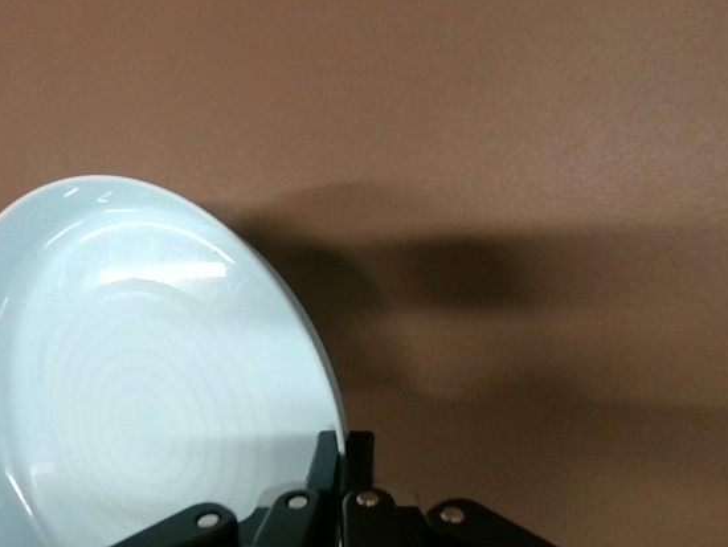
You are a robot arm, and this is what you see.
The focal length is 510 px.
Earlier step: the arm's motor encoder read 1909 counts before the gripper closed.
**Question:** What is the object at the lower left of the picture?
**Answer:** A white plate

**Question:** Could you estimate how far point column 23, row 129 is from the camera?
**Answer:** Somewhere near 11.1 inches.

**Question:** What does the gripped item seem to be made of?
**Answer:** Glossy ceramic or plastic

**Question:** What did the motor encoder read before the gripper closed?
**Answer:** 1909 counts

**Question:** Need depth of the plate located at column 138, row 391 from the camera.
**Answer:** Close to 7.6 inches.

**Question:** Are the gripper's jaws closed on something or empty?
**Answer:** Closed on something

